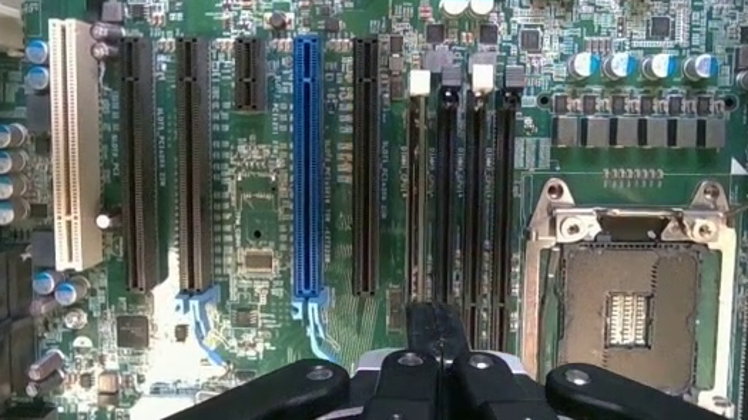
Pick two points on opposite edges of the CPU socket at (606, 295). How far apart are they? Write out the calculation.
Actual span ~ 7.7 cm
Edge pixels: (523, 294), (736, 298)
Apparent span = sqrt((736 - 523)**2 + (298 - 294)**2) = 213 px
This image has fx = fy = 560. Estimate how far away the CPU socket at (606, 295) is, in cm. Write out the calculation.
Distance from the camera = focal length * actual span / apparent span = 560 * 7.7 / 213 = 20.2 cm
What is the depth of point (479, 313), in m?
0.201
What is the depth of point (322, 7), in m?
0.197
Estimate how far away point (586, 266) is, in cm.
20.0
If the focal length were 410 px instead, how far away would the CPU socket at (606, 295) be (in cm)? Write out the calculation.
Distance from the camera = focal length * actual span / apparent span = 410 * 7.7 / 213 = 14.8 cm
